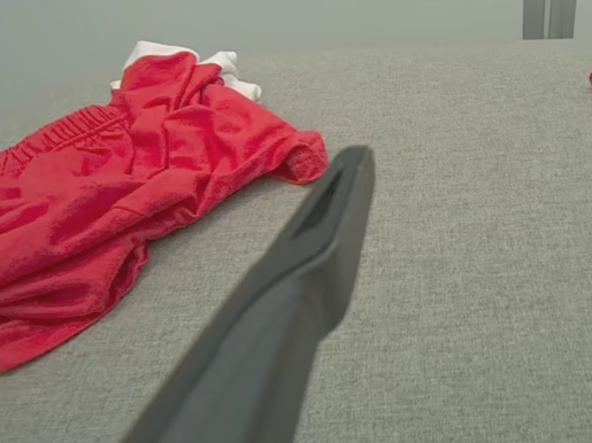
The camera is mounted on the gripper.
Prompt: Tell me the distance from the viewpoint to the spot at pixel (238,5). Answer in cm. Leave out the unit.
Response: 83.0

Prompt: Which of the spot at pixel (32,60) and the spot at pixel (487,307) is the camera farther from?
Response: spot at pixel (32,60)

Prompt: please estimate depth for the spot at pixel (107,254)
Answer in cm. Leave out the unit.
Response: 29.1

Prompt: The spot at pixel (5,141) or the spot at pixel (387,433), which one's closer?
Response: spot at pixel (387,433)

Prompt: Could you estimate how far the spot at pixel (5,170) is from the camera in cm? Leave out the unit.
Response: 38.0

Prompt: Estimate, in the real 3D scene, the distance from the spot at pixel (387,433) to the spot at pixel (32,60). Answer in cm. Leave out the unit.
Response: 90.1

